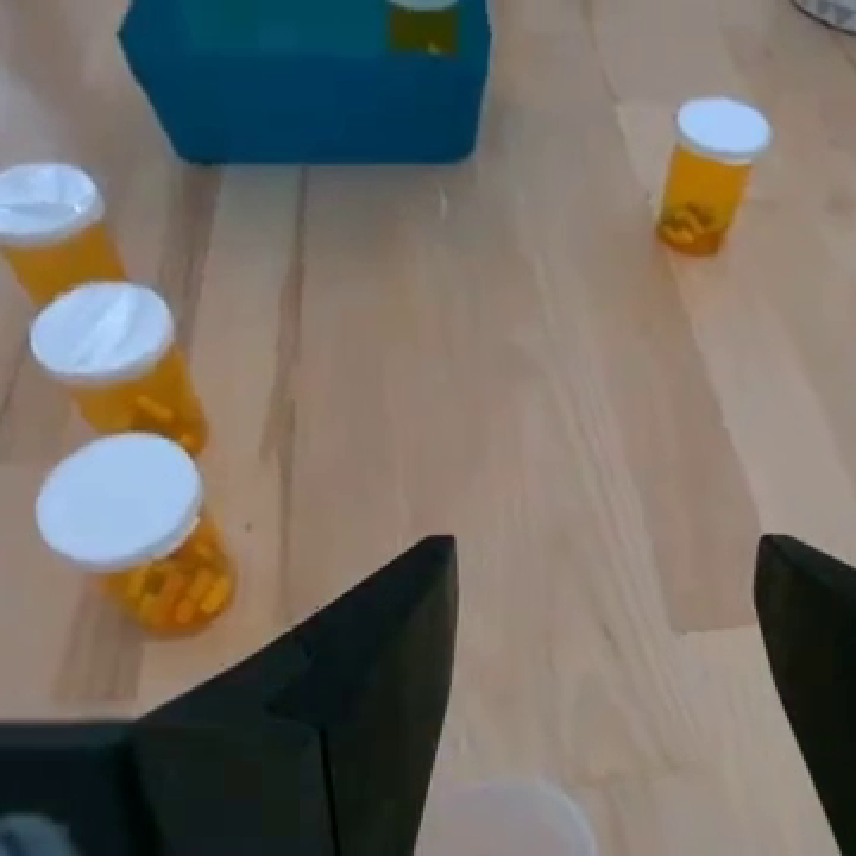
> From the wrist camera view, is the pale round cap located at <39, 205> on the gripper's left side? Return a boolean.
true
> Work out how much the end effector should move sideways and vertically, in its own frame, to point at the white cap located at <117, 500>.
left by 13.2 centimetres, then down by 4.2 centimetres
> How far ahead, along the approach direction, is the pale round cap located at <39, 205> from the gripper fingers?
~21.3 centimetres
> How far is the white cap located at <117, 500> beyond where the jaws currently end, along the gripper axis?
~10.8 centimetres
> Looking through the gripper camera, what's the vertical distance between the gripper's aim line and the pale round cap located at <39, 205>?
up by 3.4 centimetres
